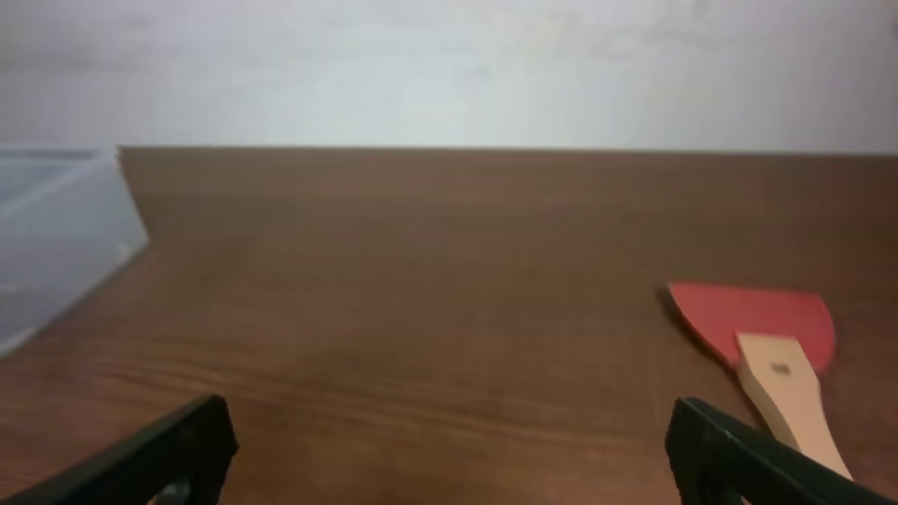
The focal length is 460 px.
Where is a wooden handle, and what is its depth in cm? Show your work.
Pixel: (780, 385)
Edge pixels: (766, 420), (820, 393)
Size in pixels = sqrt((820 - 766)^2 + (420 - 393)^2) = 60 px
Actual size ≈ 3.2 cm
Distance = focal length * actual size / size in pixels = 460 * 3.2 / 60 = 24.5 cm
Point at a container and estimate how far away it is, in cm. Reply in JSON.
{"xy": [73, 232], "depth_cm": 36.7}
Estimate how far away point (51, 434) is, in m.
0.28
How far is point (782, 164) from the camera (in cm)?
51.0
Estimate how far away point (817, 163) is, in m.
0.51
